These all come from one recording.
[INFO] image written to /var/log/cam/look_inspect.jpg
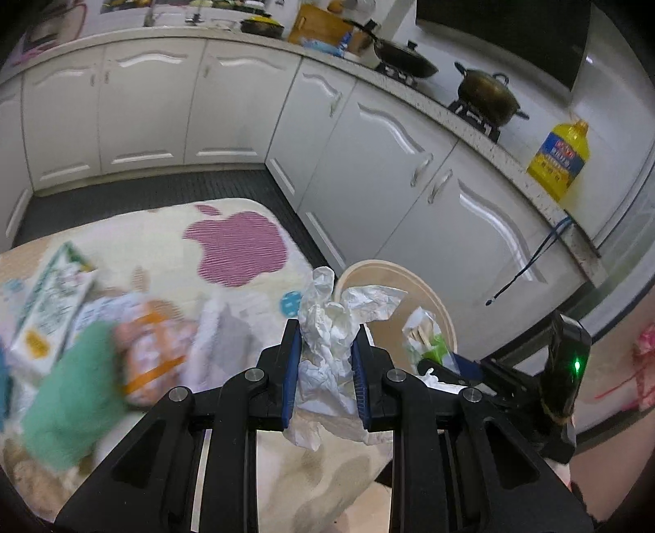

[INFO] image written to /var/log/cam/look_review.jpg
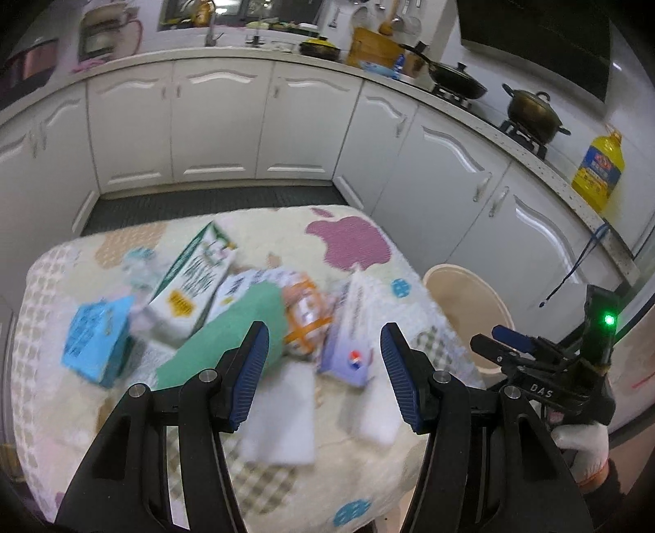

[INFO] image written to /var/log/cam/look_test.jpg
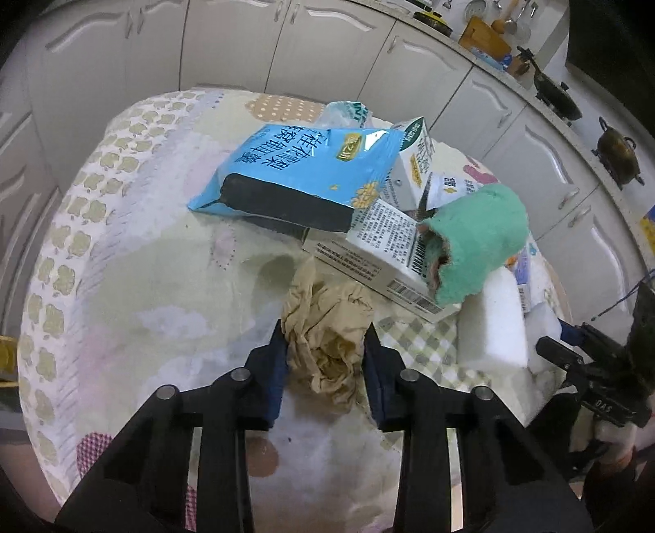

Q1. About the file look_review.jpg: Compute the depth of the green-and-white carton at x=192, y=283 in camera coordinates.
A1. Close to 21.4 centimeters.

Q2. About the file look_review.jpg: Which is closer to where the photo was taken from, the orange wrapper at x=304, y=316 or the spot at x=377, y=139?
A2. The orange wrapper at x=304, y=316.

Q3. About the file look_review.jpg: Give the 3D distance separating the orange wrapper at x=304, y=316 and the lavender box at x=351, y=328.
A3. Somewhere around 4.8 centimeters.

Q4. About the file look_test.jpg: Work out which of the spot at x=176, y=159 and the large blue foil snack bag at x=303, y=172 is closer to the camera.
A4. I'd say the large blue foil snack bag at x=303, y=172.

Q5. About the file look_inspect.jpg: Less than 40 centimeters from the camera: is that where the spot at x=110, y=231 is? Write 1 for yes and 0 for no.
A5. 1

